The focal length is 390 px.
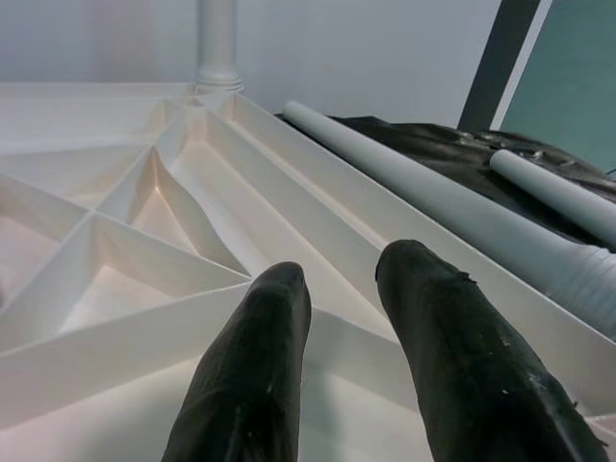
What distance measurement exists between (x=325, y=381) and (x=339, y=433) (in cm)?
1.9

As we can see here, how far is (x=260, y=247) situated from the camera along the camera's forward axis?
20.4 cm

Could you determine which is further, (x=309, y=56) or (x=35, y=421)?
(x=309, y=56)

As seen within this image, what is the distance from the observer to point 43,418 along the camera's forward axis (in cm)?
12.1

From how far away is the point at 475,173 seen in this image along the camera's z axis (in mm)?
418

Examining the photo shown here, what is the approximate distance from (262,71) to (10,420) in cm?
49.9

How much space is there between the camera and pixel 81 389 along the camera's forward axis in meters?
0.126

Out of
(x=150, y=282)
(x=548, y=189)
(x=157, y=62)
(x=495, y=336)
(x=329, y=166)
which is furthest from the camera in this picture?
(x=157, y=62)

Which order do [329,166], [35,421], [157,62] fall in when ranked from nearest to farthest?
[35,421]
[329,166]
[157,62]

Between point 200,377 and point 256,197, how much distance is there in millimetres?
203

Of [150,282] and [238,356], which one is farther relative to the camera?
[150,282]

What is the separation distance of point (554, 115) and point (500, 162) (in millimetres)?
570

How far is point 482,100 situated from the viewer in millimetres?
765

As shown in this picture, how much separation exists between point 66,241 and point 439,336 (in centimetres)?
15.4

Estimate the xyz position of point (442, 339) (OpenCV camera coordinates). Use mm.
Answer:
(22, 18, 66)

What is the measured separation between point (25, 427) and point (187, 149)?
0.750 feet

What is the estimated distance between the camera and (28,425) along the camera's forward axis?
0.388ft

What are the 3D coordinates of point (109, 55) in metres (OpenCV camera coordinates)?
(-0.238, -0.207, 0.441)

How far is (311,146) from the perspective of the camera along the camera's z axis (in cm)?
27.5

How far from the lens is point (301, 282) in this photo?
9.3 cm

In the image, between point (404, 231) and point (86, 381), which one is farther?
point (404, 231)

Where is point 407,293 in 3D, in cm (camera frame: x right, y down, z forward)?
(1.9, 1.2, 8.1)

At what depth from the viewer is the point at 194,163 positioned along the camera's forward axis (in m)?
0.295
